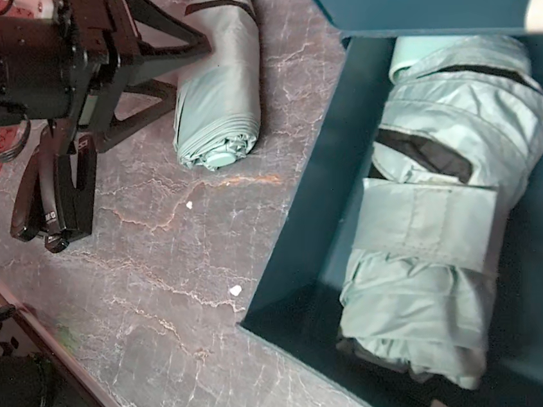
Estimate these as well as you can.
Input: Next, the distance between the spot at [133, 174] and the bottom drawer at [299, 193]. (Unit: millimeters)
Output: 217 millimetres
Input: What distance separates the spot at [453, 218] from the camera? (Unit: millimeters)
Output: 180 millimetres
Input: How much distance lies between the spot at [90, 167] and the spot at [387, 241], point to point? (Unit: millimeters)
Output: 315 millimetres
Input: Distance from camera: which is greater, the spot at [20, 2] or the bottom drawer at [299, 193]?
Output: the spot at [20, 2]
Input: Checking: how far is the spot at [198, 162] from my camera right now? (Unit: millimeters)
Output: 318 millimetres
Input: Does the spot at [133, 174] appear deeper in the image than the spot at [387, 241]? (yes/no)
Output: yes
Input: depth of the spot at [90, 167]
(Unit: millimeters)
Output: 408 millimetres
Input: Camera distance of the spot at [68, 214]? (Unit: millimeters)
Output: 375 millimetres
